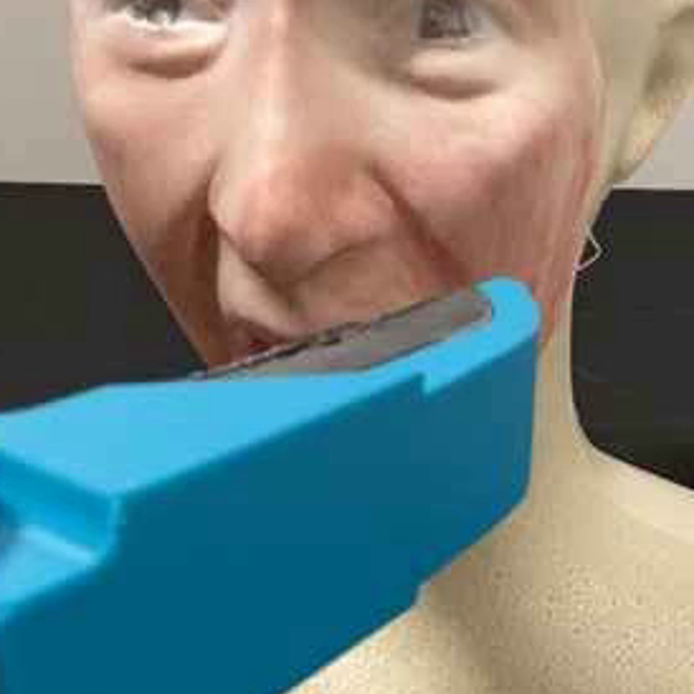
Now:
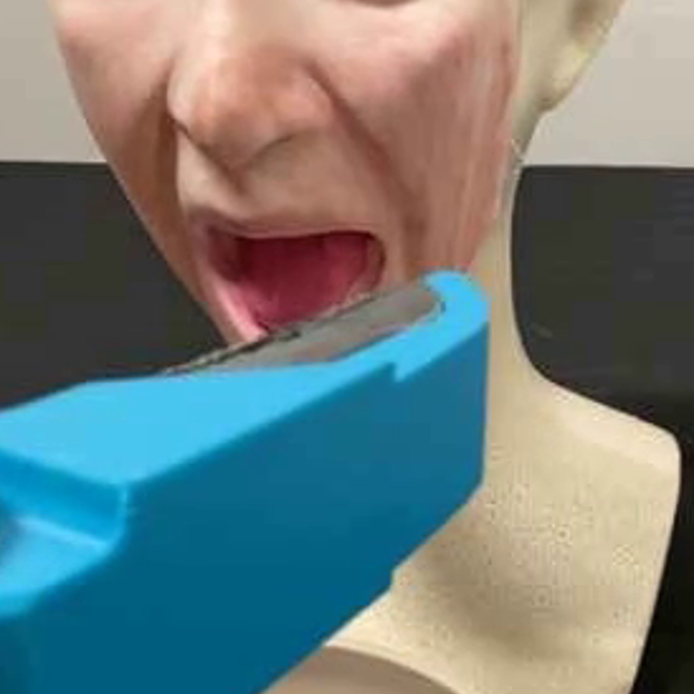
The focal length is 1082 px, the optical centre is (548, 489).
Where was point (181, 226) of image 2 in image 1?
[220, 330]
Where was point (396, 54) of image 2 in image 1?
[469, 153]
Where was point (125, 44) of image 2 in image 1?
[161, 139]
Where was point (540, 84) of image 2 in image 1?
[615, 160]
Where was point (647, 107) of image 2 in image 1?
[681, 127]
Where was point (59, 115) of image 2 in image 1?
[75, 136]
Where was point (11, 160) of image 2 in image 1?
[25, 182]
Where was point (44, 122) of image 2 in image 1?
[59, 144]
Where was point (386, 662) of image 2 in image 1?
out of view
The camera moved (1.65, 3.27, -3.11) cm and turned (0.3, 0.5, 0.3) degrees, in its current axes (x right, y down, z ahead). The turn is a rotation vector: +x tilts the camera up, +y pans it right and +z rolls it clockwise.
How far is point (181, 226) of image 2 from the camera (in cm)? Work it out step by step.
In image 1: (220, 330)
Lens distortion: small
Corrected for the turn = (220, 330) rotated by (-0.3, -0.5, -0.3) degrees = (209, 337)
Parallax in y = 337 − 226 = 111 px
Pixels from centre = 337 − 489 = -152 px
Depth = (focal length × move down − pixels from centre × move ahead) / parallax = (1082 × 3.27 − (-152) × (-3.11)) / 111 = (3538.14 − 472.72) / 111 = 3065.42 / 111 = 27.6 cm
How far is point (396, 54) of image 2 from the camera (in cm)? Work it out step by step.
In image 1: (469, 153)
Lens distortion: small
Corrected for the turn = (469, 153) rotated by (-0.3, -0.5, -0.3) degrees = (458, 159)
Parallax in y = 159 − 54 = 105 px
Pixels from centre = 159 − 489 = -330 px
Depth = (focal length × move down − pixels from centre × move ahead) / parallax = (1082 × 3.27 − (-330) × (-3.11)) / 105 = (3538.14 − 1026.3) / 105 = 2511.84 / 105 = 23.9 cm
